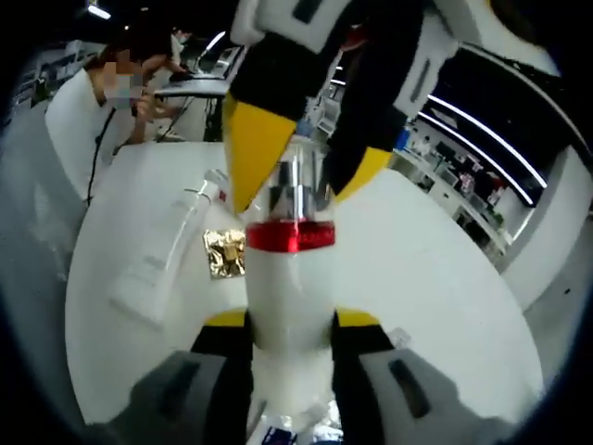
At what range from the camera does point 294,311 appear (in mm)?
81

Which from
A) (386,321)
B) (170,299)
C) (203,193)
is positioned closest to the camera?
(170,299)

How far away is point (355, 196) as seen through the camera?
1.426 ft

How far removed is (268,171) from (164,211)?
21.4cm

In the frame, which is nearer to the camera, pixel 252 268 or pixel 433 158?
pixel 252 268

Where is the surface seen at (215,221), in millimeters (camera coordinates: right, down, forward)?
(-99, 0, 230)

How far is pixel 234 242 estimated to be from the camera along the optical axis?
0.215 metres

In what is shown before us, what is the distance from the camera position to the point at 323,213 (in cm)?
9.1

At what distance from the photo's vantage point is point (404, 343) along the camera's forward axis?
138mm

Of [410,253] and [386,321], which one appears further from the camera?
[410,253]

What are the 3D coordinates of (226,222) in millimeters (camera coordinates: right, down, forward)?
(-86, 2, 235)

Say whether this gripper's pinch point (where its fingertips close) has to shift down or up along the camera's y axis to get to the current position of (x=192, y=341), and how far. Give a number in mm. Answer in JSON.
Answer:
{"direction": "down", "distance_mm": 40}

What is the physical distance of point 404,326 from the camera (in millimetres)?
188

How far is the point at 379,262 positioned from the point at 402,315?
3.63 inches

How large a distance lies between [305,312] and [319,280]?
0.016 metres

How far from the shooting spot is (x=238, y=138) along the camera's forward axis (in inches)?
2.04

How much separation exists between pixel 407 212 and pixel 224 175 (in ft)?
1.566

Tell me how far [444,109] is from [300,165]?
229.05 inches

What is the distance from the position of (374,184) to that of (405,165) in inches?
101.33

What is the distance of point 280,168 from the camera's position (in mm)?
85

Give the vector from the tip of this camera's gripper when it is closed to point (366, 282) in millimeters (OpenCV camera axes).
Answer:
(81, 24, 104)

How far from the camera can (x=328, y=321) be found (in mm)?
89

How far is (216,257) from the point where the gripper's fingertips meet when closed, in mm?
114

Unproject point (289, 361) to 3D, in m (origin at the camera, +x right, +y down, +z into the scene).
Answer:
(-0.003, 0.072, 0.081)

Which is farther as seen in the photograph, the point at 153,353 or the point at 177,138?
the point at 177,138

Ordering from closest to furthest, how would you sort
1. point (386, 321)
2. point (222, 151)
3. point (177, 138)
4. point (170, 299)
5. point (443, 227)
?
point (170, 299) → point (386, 321) → point (222, 151) → point (443, 227) → point (177, 138)

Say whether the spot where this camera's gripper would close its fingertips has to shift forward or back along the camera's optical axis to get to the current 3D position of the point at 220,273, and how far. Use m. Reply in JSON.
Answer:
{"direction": "forward", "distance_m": 0.049}
